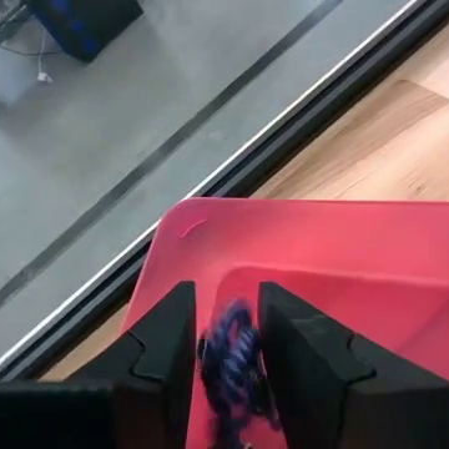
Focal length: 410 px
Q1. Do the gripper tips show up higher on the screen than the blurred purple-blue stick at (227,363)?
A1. Yes.

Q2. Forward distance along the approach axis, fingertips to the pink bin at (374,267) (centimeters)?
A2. Something like 10.1 centimeters.

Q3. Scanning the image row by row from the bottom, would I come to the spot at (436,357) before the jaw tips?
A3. Yes.

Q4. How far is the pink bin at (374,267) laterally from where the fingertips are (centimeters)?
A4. Estimate: 8.9 centimeters right.

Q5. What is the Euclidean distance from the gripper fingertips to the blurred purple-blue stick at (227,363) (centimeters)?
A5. About 1.8 centimeters straight-line.

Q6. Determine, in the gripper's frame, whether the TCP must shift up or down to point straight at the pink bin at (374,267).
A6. Move the gripper down.

